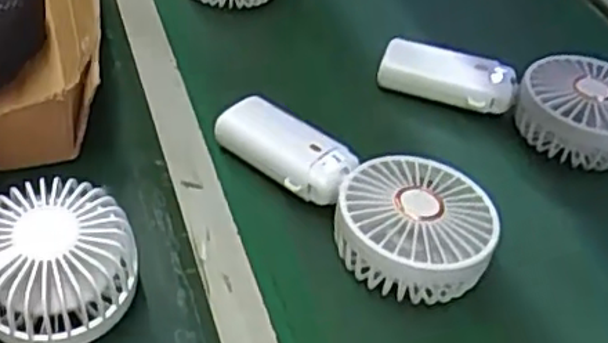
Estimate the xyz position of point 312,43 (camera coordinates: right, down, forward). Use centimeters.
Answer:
(0.8, -11.3, 69.5)

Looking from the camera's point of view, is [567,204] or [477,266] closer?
[477,266]

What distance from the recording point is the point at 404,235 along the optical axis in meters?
0.457

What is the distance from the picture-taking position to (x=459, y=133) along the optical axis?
0.594 m

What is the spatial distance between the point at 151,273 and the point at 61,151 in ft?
0.339

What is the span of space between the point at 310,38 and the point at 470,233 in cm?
28.8

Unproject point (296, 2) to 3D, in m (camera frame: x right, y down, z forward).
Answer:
(-0.006, -0.147, 0.675)

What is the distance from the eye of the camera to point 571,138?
0.565 meters

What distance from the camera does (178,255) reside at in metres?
0.440

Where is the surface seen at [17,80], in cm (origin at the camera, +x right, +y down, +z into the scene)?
(-19.4, -6.0, 50.3)

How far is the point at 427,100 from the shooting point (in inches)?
23.65

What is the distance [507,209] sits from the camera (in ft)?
1.804

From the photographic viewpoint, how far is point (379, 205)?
46.8 centimetres

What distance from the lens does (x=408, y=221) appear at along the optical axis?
46.0 centimetres

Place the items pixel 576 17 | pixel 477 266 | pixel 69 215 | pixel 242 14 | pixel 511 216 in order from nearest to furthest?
pixel 69 215 → pixel 477 266 → pixel 511 216 → pixel 242 14 → pixel 576 17

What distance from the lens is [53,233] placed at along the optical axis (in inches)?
14.99

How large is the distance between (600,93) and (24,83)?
1.302ft

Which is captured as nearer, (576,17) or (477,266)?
(477,266)

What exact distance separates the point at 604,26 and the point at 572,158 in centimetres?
21.3

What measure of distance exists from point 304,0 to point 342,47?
56mm

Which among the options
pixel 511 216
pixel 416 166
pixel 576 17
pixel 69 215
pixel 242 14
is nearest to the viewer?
pixel 69 215

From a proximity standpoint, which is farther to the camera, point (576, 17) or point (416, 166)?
point (576, 17)

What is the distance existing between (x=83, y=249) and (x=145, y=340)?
5.8 cm
